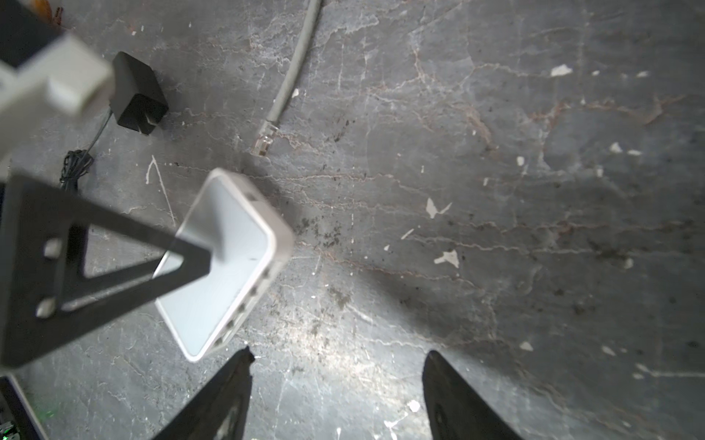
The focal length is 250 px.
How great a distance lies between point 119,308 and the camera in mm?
114

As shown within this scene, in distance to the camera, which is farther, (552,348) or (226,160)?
(226,160)

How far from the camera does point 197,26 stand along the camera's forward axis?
20.6cm

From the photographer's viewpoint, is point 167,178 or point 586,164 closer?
point 586,164

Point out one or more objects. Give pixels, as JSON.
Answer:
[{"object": "clear plug", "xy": [264, 137]}]

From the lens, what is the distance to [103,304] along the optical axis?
0.109 metres

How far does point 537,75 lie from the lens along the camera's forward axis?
110 millimetres

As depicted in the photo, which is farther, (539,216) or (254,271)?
(254,271)

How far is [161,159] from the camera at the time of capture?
0.219 metres

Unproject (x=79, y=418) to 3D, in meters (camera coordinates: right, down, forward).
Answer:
(-0.272, 0.195, 0.258)

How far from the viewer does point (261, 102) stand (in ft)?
0.572

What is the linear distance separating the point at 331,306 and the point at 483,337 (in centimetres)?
7.8

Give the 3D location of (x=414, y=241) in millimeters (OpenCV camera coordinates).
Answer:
(39, 10, 129)

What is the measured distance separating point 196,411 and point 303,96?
156 millimetres

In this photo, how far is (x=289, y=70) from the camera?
159 millimetres

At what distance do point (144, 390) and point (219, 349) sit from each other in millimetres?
102

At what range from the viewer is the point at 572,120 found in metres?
0.104

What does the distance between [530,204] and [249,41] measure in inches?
8.03
